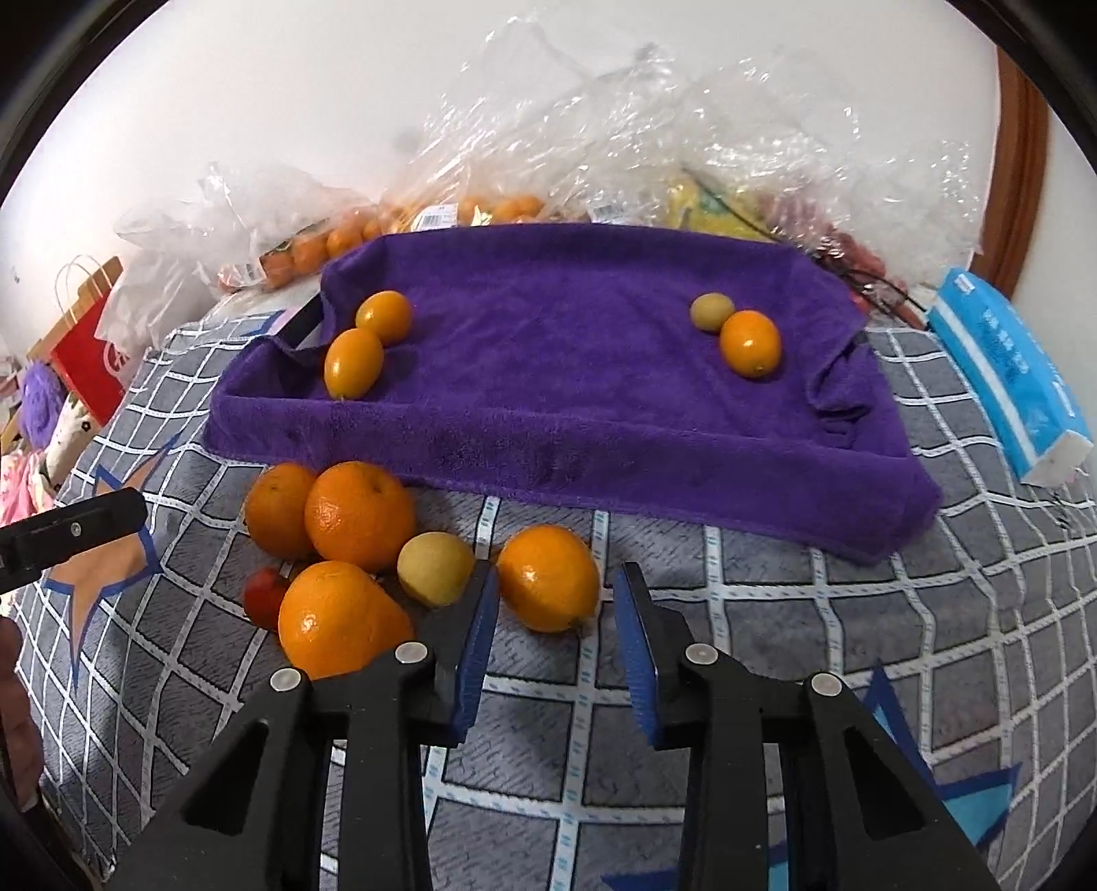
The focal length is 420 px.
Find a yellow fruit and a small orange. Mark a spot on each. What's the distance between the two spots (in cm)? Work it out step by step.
Yellow fruit: at (435, 569), depth ≈ 12.7 cm
Small orange: at (548, 580), depth ≈ 11.8 cm
Difference across the image ≈ 3.6 cm
Depth difference = 12.7 - 11.8 = 0.9 cm
Total distance = √(difference across the image² + depth difference²) = √(3.6² + 0.9²) = 3.7 cm
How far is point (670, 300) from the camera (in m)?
0.25
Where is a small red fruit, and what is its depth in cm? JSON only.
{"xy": [264, 593], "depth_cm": 12.2}
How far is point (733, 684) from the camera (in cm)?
6.3
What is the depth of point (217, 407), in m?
0.17
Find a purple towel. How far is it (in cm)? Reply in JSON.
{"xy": [583, 357], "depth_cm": 21.5}
